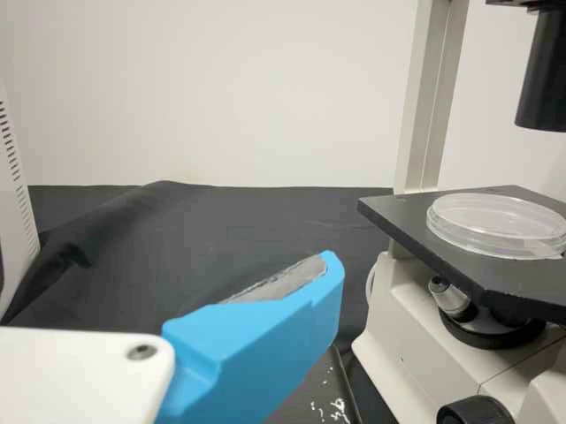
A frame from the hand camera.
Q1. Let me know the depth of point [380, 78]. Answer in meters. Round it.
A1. 0.84 m

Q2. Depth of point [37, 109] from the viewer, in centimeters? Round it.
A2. 89 cm

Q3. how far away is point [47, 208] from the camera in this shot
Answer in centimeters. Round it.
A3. 82 cm

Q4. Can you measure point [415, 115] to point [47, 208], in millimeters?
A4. 767 mm

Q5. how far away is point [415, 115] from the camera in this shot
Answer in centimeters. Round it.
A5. 38 cm

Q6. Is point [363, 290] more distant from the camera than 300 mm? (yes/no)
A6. Yes

